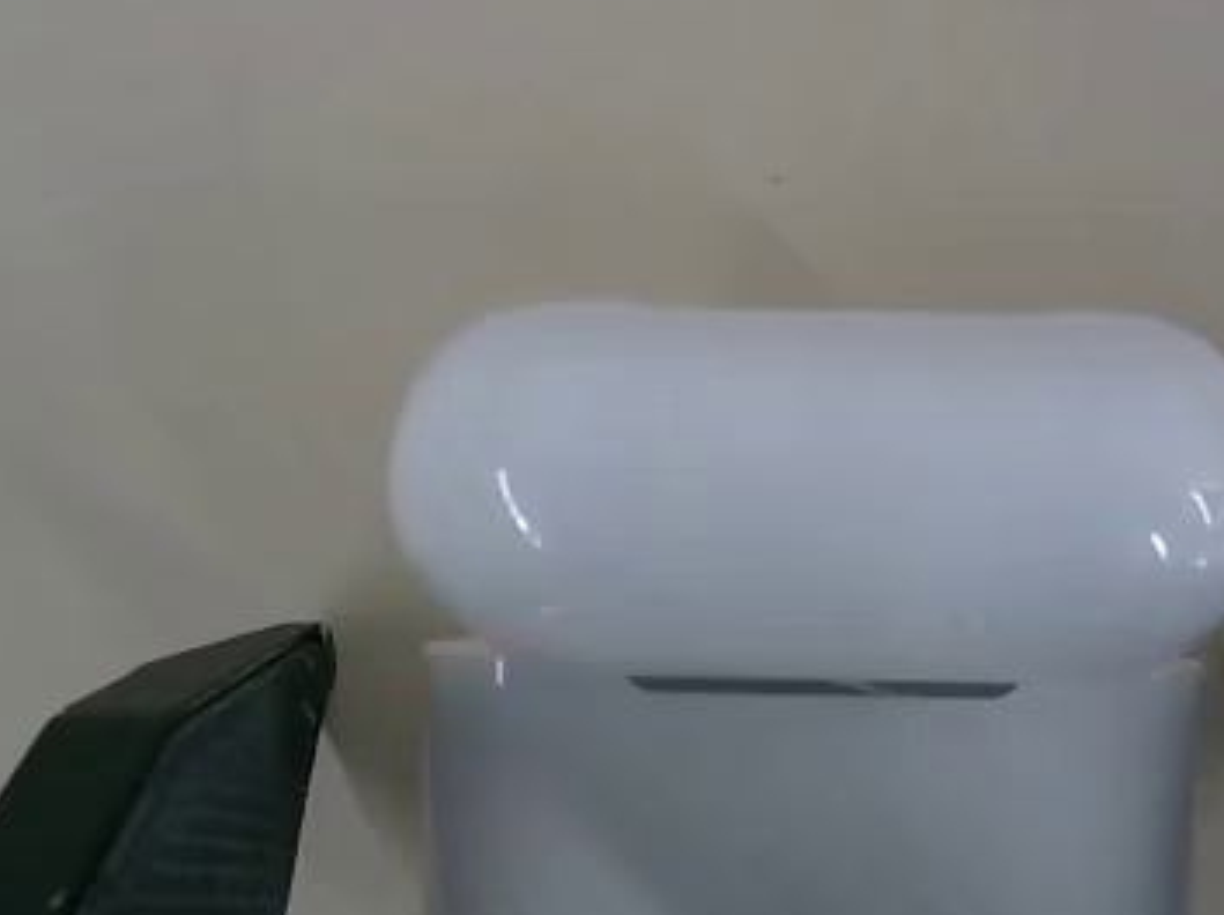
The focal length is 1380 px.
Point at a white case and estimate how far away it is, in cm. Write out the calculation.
Location: (823, 705)
Edges: (434, 701), (1194, 713)
Size in pixels = √((1194 - 434)² + (713 - 701)²) = 760 px
True size ≈ 5.0 cm
Depth = focal length × true size / size in pixels = 1380 × 5.0 / 760 = 9.1 cm
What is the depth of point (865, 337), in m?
0.08
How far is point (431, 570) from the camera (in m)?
0.08
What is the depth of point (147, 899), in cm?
6.7
